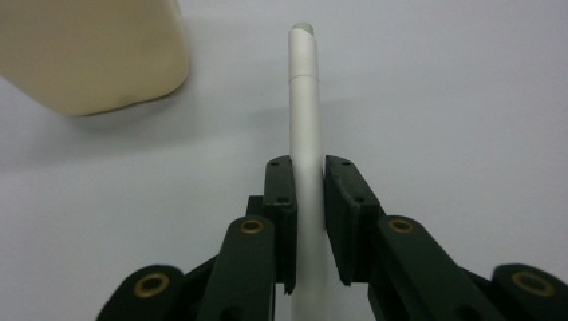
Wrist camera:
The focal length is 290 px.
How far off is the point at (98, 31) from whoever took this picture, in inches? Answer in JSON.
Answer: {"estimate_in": 4.7}
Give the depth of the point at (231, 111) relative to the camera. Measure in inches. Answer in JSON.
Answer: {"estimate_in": 6.5}
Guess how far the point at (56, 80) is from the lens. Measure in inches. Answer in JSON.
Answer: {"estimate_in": 5.3}
